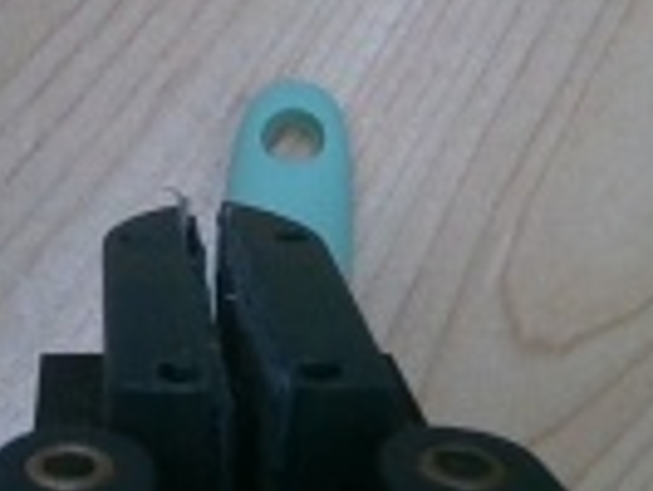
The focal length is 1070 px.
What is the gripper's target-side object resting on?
The object beyond the gripper's jaws is lying on a surface with a wood-grain pattern.
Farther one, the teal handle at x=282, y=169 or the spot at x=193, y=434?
My answer is the teal handle at x=282, y=169.
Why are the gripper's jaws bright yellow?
They aren't yellow; they're black.
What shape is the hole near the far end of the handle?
The hole is round.
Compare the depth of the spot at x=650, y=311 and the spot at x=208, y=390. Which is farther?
The farther one is the spot at x=650, y=311.
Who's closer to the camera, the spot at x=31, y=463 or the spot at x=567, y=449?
The spot at x=31, y=463.
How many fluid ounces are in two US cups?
Two US cups hold 16 US fluid ounces.
